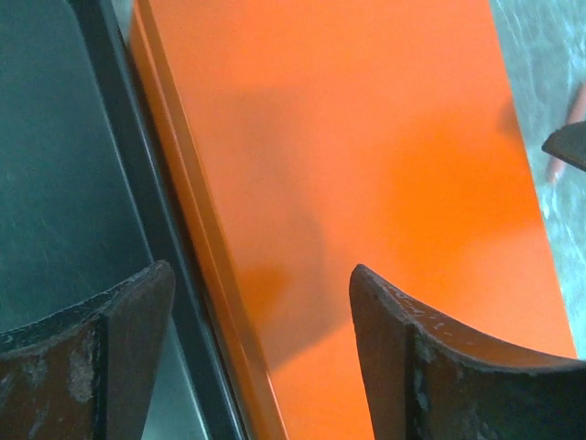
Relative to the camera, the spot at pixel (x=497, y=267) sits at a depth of 229 mm.
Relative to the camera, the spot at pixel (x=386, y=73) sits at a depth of 200 mm.
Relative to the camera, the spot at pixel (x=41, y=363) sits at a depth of 64 mm.
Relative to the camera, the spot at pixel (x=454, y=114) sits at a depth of 219 mm.
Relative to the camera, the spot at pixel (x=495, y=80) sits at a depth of 237 mm.
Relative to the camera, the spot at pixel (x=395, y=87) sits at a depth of 202 mm.
